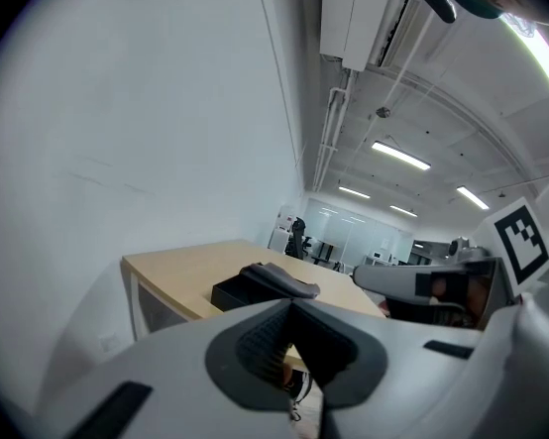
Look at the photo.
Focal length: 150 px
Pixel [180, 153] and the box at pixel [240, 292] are 0.563 metres apart.
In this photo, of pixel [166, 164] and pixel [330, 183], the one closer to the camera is pixel [166, 164].
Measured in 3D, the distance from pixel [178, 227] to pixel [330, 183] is 4.630 metres.
